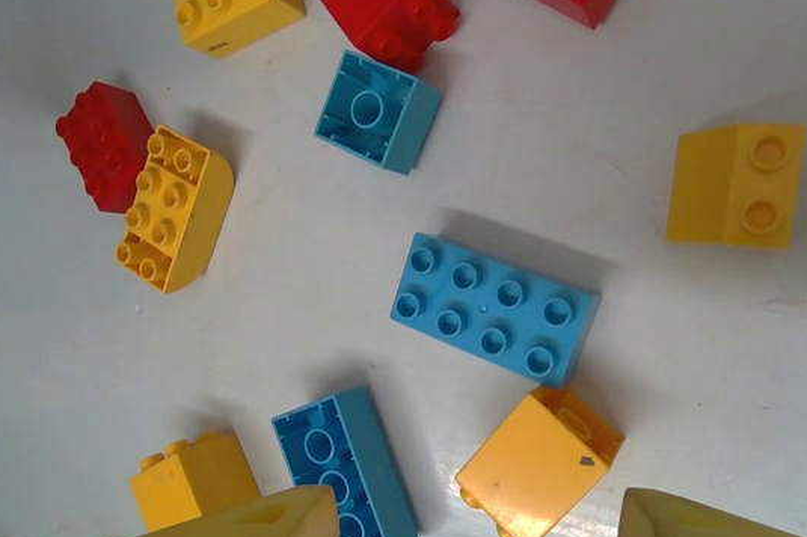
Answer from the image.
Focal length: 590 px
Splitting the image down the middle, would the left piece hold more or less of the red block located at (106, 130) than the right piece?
more
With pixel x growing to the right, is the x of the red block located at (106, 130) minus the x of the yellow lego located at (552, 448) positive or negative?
negative
